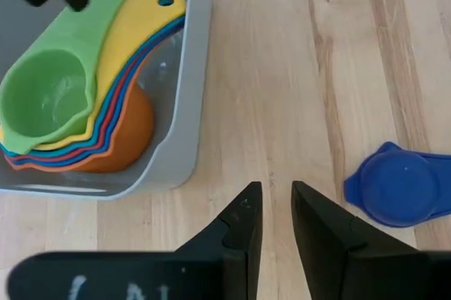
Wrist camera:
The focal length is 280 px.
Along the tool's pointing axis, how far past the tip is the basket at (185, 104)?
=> That'd be 8.0 centimeters.
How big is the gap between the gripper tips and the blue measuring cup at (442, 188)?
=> 13.4 centimeters, roughly.
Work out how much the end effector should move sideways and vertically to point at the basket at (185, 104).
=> Correction is 5.3 centimeters left and 2.2 centimeters up.
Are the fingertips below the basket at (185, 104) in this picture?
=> Yes.
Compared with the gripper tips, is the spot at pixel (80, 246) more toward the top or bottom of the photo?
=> The spot at pixel (80, 246) is closer to the bottom edge than the gripper tips.
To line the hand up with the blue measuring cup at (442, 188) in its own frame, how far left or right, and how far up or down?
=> Move the gripper 11.4 centimeters right and 3.0 centimeters down.
